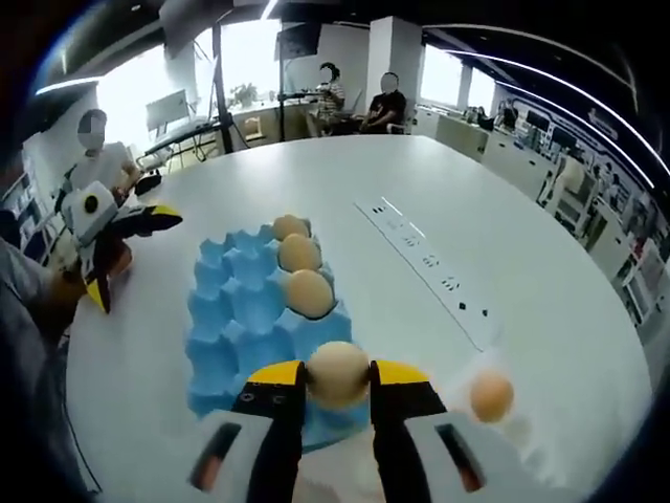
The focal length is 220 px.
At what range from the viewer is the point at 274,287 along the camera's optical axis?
19.4 centimetres

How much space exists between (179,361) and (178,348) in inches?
0.58

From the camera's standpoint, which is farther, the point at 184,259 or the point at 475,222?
the point at 475,222

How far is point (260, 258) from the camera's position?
0.230 m

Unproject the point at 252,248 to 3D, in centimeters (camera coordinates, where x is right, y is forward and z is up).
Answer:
(-9.8, 24.2, 1.3)

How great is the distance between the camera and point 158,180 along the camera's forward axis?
46.1 centimetres

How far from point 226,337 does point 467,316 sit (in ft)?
0.799

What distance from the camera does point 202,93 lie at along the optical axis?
2478 mm

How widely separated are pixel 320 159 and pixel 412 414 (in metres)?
0.554

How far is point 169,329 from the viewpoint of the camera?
18.5 cm

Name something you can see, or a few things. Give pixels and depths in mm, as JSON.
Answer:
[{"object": "blue egg tray", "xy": [226, 341], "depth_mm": 154}, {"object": "broad white table", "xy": [503, 231], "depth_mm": 342}]

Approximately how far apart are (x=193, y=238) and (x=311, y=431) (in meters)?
0.312

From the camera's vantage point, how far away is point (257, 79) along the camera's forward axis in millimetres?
2147

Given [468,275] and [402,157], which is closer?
[468,275]

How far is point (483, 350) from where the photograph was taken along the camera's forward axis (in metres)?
0.183

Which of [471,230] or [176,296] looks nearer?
[176,296]

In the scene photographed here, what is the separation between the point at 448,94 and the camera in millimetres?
3660

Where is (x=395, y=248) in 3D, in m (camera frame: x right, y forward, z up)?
(0.077, 0.289, 0.015)
